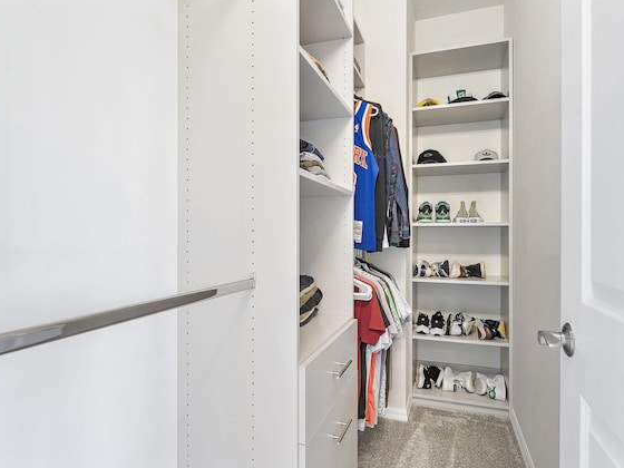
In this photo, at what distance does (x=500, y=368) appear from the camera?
2573mm

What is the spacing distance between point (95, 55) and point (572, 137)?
106cm

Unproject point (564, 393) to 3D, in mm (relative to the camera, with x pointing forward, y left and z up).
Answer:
(742, -548, -347)

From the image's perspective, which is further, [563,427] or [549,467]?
[549,467]

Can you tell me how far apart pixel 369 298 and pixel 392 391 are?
917 mm

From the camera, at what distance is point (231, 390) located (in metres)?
0.98

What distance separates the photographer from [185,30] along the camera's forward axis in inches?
40.7

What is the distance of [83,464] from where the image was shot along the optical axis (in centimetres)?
80

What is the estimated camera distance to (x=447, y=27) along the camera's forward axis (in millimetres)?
2718

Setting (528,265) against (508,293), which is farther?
(508,293)

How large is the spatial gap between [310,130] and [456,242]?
174 centimetres

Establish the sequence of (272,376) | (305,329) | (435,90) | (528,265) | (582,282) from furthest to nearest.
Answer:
(435,90) > (528,265) > (305,329) > (272,376) > (582,282)

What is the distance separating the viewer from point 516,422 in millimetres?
1981

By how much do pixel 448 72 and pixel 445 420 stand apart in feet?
8.22

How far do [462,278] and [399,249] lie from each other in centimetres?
64

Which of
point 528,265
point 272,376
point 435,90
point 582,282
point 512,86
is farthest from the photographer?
point 435,90

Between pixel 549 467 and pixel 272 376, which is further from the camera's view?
pixel 549 467

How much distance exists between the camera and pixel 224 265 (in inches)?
39.3

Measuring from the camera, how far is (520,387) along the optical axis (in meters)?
1.90

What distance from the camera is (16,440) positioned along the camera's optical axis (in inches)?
26.7

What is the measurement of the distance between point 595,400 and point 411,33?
264 cm

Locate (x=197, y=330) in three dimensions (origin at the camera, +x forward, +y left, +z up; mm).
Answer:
(1023, 325, -276)

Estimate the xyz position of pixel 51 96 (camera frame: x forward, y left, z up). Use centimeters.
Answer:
(74, 53, 28)
